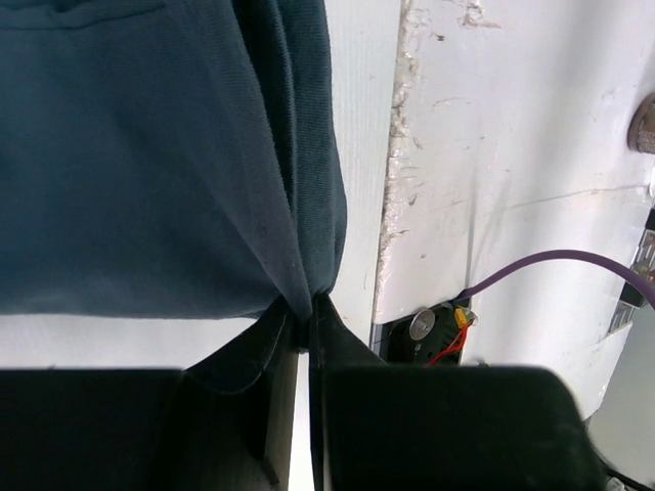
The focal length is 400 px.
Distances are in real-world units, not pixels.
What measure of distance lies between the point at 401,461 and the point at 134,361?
0.755 feet

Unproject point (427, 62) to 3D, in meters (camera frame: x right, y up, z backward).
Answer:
(0.068, 0.123, -0.258)

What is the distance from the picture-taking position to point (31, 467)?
2.9 cm

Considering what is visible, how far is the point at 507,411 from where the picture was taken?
3.2 centimetres

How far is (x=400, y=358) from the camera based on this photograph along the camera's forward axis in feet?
0.275

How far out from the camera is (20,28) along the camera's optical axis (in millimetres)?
141

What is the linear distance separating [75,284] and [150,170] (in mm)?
66

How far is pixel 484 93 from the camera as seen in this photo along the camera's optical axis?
295 millimetres

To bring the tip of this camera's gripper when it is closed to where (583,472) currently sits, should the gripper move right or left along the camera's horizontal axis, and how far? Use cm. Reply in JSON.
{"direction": "right", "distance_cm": 2.5}

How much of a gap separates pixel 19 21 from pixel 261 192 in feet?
0.358

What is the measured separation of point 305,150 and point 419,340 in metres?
0.286

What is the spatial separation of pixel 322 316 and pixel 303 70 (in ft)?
0.236

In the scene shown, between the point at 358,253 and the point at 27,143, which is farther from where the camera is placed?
the point at 358,253

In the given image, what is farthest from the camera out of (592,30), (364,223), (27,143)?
(592,30)

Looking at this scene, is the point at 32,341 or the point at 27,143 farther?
the point at 32,341

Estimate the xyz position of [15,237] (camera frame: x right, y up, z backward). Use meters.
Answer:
(-0.129, 0.006, -0.166)

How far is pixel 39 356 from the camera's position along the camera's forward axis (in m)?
0.199

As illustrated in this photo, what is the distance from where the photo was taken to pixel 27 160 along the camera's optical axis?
6.21 inches

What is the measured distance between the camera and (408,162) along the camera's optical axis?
280 millimetres

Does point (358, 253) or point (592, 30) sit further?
point (592, 30)

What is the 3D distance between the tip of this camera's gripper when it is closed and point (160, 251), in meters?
0.072

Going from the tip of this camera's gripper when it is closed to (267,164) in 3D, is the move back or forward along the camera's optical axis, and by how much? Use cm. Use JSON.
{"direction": "back", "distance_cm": 3.0}

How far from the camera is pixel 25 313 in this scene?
18.7cm

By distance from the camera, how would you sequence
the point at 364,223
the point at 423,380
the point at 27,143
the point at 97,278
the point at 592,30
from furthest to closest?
the point at 592,30 > the point at 364,223 > the point at 97,278 > the point at 27,143 > the point at 423,380

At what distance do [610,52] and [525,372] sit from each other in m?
0.454

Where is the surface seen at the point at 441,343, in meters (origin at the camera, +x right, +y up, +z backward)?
(0.108, -0.083, -0.364)

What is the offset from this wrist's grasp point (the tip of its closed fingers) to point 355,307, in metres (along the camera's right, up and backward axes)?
(0.031, -0.026, -0.159)
